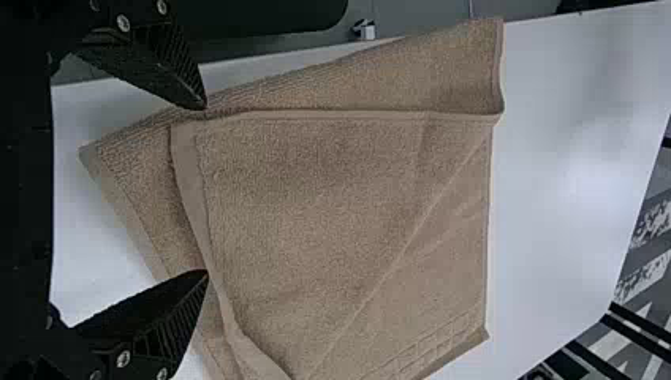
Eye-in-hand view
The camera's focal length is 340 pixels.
distance camera the spot at (x=494, y=238)
A) 8.8 inches
B) 16.9 inches
B)
is the spot at (x=214, y=304) further away than 6 inches from cam
A) No
B) Yes
B)
Check if the spot at (x=485, y=65) is closer to camera than the spot at (x=510, y=314).
A) No
B) Yes
B)
For this image, determine the depth of the spot at (x=415, y=182).
A) 13.0 inches
B) 8.0 inches
A)
What's the distance to the spot at (x=136, y=212) from the camera position?
A) 5.3 inches
B) 8.8 inches
B)
Find the depth of the spot at (x=356, y=163).
A) 16.4 inches
B) 11.5 inches
C) 33.2 inches
D) 23.3 inches
B)
Can you measure the spot at (x=415, y=182) to the spot at (x=485, y=65)?
A) 5.0 inches
B) 2.8 inches
C) 1.5 inches
A)
